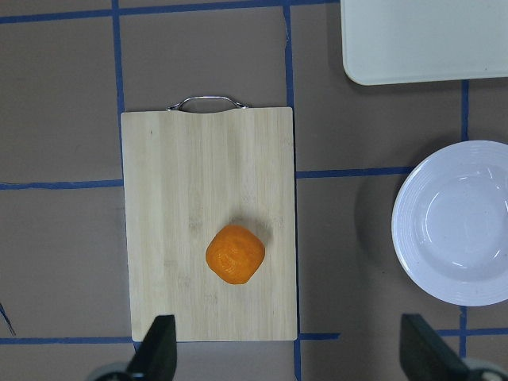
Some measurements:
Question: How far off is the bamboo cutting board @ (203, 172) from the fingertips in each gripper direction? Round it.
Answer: left by 0.09 m / up by 0.05 m / forward by 0.37 m

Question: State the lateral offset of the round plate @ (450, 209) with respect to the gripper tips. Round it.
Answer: right by 0.26 m

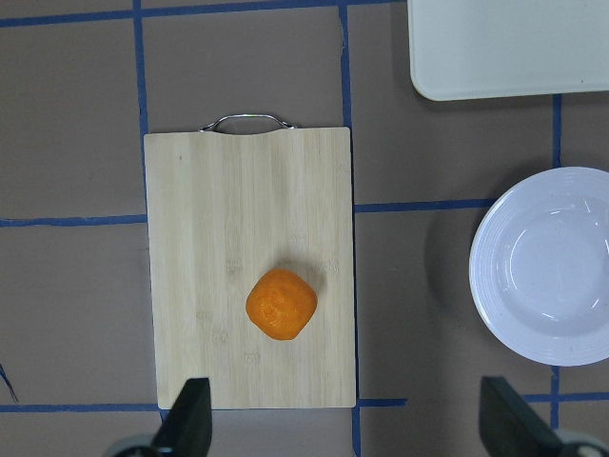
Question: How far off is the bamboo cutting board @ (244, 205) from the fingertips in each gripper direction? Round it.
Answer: left by 0.09 m / up by 0.05 m / forward by 0.37 m

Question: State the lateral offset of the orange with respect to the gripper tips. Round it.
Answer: left by 0.04 m

